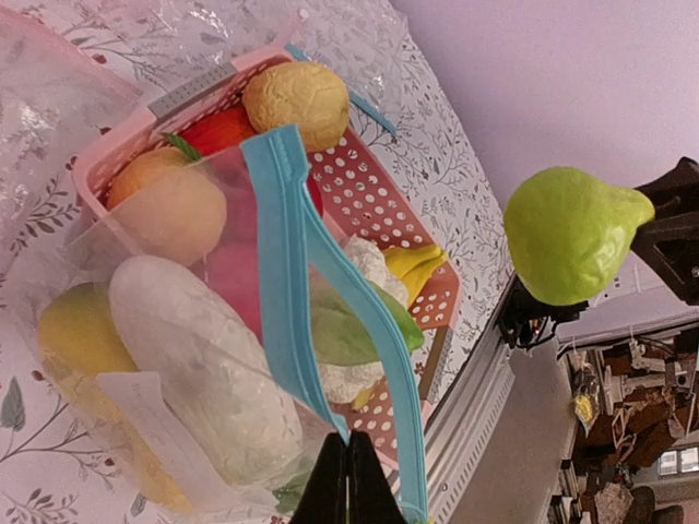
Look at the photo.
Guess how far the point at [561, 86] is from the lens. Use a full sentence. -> The z-distance from the camera to the point at [561, 86] is 61.9 cm.
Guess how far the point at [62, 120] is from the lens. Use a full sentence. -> The z-distance from the camera to the point at [62, 120] is 21.0 cm.
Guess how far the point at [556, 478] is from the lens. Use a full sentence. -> The z-distance from the camera to the point at [556, 478] is 67.4 cm.
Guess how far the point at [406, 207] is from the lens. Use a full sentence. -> The z-distance from the camera to the point at [406, 207] is 33.9 cm.
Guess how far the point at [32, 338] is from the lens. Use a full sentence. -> The z-distance from the camera to the point at [32, 338] is 17.0 cm.
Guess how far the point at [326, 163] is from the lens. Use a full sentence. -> The z-distance from the camera to the point at [326, 163] is 33.6 cm.
